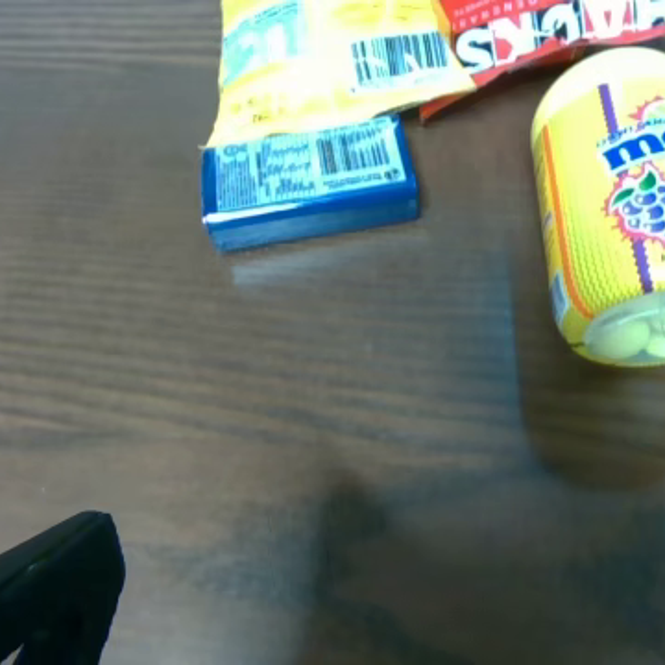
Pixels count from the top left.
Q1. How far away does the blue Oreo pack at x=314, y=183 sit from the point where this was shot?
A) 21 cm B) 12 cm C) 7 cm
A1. A) 21 cm

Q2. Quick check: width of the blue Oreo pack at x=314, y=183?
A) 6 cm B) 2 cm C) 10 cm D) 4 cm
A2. D) 4 cm

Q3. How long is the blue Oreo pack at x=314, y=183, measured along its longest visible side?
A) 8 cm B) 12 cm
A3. A) 8 cm

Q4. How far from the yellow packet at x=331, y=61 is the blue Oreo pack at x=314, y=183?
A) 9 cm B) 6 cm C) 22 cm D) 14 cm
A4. B) 6 cm

